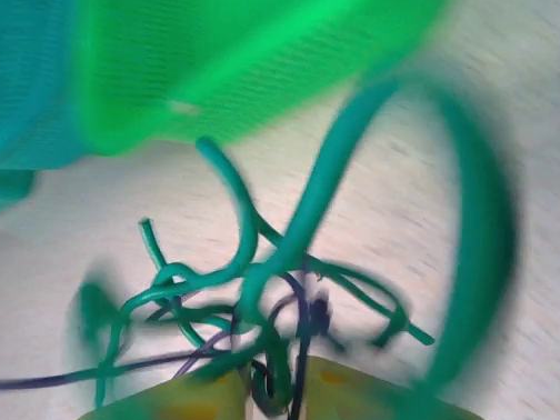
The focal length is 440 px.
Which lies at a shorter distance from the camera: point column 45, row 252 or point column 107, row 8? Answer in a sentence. Looking at point column 45, row 252 and point column 107, row 8, what sits nearer the lens is point column 107, row 8.
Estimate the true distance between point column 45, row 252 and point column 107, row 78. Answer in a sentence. Point column 45, row 252 and point column 107, row 78 sit about 286 millimeters from each other.
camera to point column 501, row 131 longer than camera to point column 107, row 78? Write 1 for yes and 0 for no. 0
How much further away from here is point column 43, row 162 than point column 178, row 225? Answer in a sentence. The depth of point column 43, row 162 minus the depth of point column 178, row 225 comes out to 112 millimeters.
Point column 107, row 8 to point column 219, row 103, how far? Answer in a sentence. A straight line from point column 107, row 8 to point column 219, row 103 would be 162 millimeters long.
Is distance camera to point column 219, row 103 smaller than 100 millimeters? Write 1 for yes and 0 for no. 0
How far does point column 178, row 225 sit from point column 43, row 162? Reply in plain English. Straight-line distance, point column 43, row 162 to point column 178, row 225: 216 millimeters.
